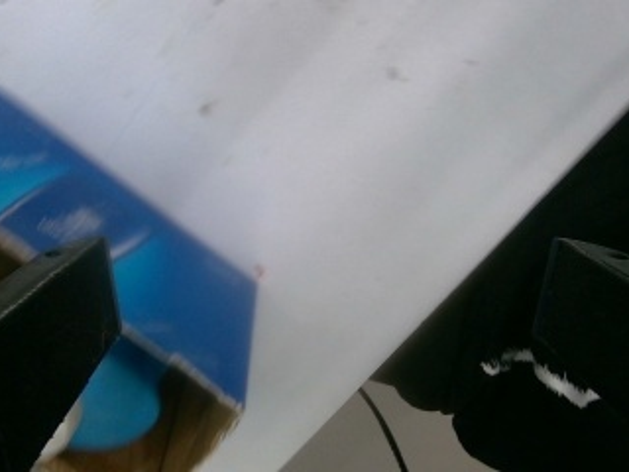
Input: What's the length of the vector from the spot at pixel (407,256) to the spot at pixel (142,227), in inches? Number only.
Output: 8.4
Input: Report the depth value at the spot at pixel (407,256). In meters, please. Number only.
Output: 0.367
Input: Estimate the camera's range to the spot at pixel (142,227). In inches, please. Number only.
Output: 11.1
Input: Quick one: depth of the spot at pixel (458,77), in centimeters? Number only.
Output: 33.0
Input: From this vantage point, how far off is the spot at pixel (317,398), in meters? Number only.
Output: 0.397
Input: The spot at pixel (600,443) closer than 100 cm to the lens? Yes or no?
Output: yes
